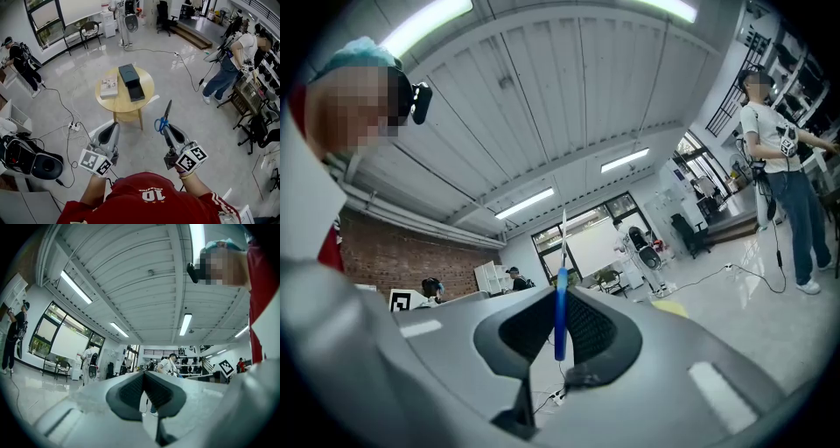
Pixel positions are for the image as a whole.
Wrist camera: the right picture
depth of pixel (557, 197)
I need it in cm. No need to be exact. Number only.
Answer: 327
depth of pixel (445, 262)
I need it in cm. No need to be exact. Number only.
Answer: 188
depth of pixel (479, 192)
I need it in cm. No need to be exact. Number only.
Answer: 202
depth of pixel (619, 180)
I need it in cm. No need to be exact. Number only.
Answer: 375
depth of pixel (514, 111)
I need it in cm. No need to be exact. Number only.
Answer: 117
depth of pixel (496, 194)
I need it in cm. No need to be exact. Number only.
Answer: 209
